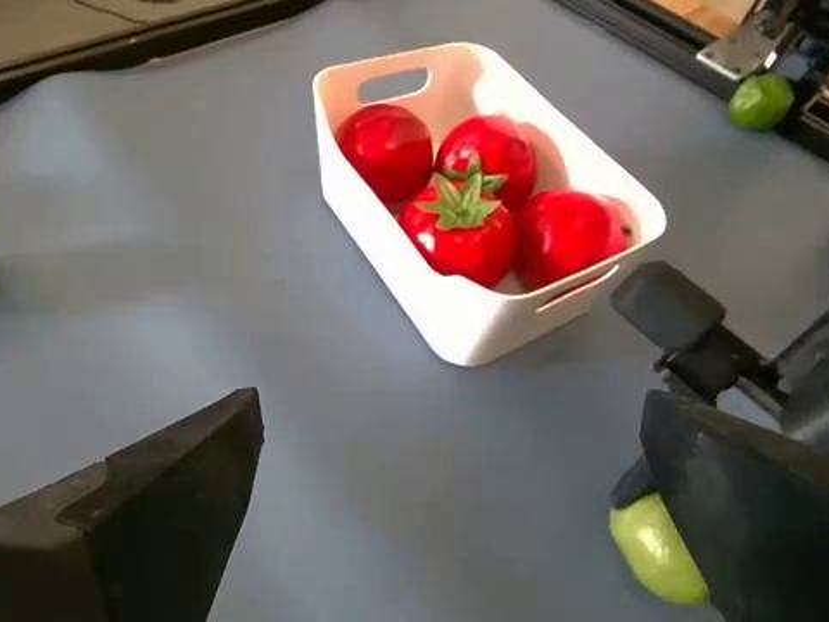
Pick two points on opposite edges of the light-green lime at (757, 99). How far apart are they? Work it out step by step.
Real size ≈ 4.9 cm
Edge pixels: (742, 83), (778, 120)
Size in pixels = √((778 - 742)² + (120 - 83)²) = 52 px
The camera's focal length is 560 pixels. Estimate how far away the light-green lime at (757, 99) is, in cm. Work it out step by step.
Depth = focal length × real size / size in pixels = 560 × 4.9 / 52 = 52.8 cm
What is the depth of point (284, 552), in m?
0.252
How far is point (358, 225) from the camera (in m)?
0.348
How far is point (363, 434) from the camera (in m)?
0.290
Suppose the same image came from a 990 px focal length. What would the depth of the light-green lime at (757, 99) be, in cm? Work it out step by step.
Depth = focal length × real size / size in pixels = 990 × 4.9 / 52 = 93.3 cm
